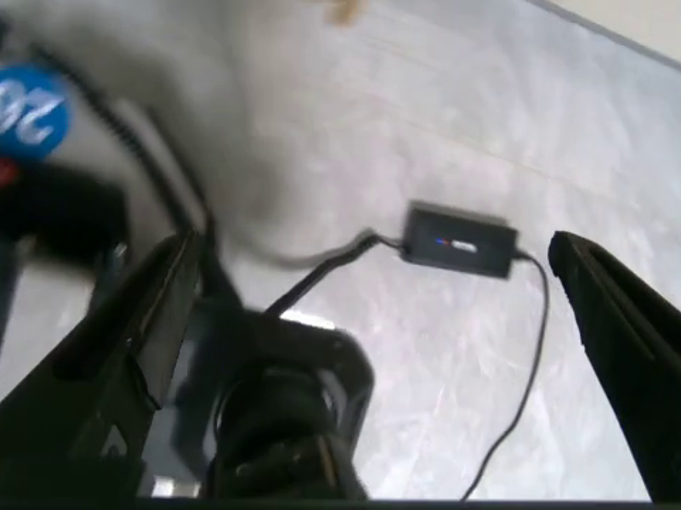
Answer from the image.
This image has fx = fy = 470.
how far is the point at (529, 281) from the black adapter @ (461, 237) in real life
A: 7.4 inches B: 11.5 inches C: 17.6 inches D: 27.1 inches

A

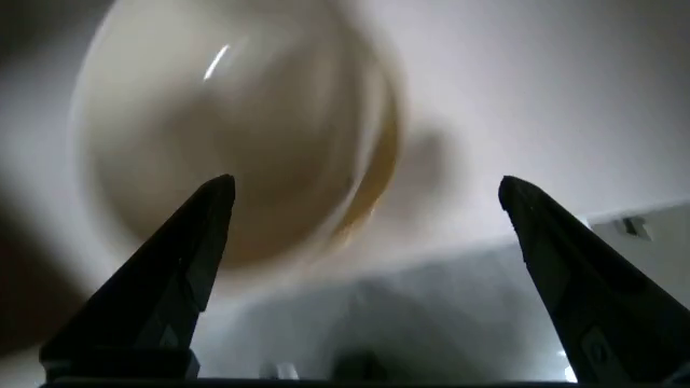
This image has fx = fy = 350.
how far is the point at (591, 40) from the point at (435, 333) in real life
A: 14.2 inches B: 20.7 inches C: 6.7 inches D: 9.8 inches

B

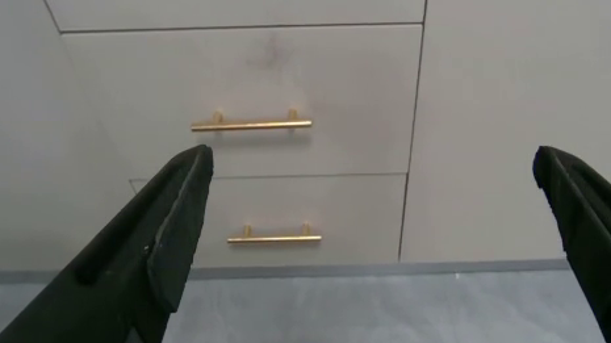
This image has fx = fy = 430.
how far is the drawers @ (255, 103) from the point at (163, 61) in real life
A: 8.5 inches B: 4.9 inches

B

